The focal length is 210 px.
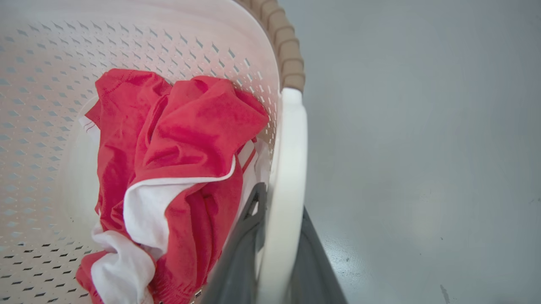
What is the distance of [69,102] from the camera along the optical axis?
211 millimetres

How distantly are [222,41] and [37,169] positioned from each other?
236 millimetres

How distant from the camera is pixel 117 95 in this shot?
0.612 ft

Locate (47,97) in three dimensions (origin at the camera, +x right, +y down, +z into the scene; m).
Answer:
(-0.223, -0.070, 0.196)

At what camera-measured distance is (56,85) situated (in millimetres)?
196

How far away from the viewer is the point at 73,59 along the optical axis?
0.613 ft

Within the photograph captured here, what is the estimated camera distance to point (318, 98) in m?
0.311

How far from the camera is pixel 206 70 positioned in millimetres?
174

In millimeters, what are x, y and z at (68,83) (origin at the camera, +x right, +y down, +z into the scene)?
(-204, -85, 200)

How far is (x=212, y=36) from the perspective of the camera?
14.8cm

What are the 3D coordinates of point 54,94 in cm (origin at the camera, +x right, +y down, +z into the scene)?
(-21.8, -7.4, 19.9)

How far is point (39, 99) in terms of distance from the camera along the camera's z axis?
19.2cm

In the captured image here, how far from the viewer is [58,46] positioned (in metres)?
0.173
